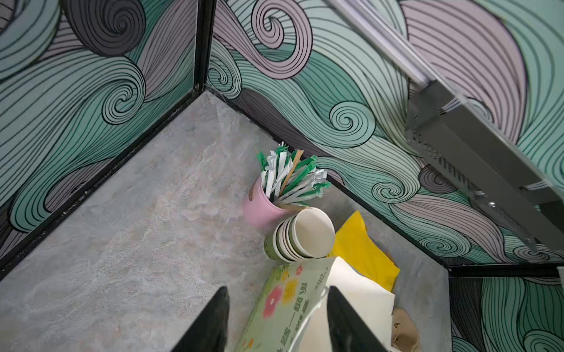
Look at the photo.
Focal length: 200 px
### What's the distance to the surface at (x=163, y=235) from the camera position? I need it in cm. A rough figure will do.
Depth: 44 centimetres.

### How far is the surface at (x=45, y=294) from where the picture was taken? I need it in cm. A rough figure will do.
34 centimetres from the camera.

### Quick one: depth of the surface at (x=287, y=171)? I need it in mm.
Approximately 370 millimetres.

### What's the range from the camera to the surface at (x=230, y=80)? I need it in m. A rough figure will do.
Around 0.62 metres.

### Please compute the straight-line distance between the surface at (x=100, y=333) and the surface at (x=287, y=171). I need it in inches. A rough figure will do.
Somewhere around 17 inches.

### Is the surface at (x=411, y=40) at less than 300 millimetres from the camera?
no

